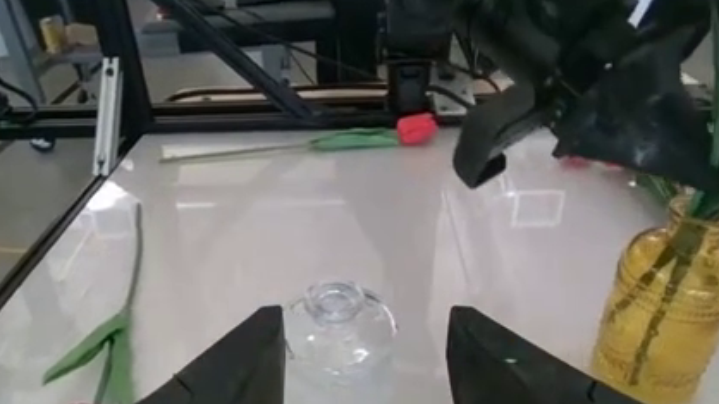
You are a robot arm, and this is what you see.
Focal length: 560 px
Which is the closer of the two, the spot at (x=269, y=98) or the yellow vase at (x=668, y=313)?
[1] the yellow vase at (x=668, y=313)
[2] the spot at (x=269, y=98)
1
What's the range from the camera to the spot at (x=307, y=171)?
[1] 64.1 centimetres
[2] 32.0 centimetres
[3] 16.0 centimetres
1
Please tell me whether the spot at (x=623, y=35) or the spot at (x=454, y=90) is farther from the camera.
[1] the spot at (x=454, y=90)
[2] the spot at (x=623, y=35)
1
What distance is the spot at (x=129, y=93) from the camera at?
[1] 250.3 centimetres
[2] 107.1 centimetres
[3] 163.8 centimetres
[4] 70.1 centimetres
4
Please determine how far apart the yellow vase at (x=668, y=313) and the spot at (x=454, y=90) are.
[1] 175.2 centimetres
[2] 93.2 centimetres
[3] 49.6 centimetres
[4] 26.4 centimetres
3
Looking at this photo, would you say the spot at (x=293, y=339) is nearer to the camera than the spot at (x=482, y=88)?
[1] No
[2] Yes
2
